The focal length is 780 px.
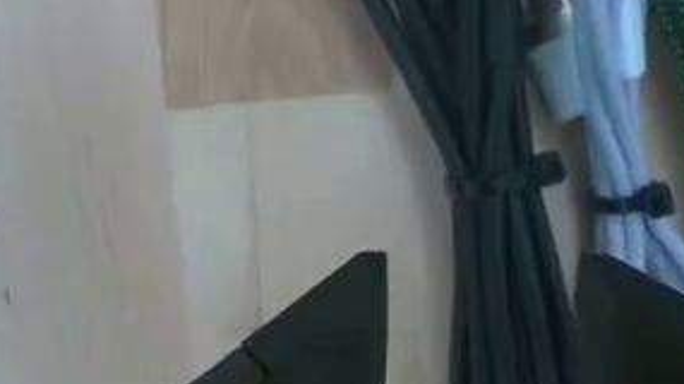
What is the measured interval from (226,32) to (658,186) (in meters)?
0.093

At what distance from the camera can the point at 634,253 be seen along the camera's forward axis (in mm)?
158

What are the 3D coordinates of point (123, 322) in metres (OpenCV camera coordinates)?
(-0.043, 0.026, 0.161)

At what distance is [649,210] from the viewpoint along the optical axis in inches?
6.10

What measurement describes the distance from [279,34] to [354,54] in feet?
0.051

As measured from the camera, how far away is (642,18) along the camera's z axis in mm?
148

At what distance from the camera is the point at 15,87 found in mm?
155

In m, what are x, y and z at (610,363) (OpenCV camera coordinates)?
(0.032, 0.020, 0.092)

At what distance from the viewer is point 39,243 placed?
0.158 metres

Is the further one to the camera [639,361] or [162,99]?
[162,99]

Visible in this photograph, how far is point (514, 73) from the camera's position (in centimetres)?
14.7

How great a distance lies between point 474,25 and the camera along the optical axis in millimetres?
142

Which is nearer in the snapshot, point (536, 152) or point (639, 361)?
point (639, 361)

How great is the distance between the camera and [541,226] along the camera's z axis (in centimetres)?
15.3

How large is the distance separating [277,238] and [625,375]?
8.9 cm

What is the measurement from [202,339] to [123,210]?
0.031 m

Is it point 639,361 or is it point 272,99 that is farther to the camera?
point 272,99

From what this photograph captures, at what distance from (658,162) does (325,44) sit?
7.9 centimetres

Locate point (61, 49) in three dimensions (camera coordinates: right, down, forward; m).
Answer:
(-0.054, -0.028, 0.155)

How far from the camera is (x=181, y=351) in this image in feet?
0.534

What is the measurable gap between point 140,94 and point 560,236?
9.3cm
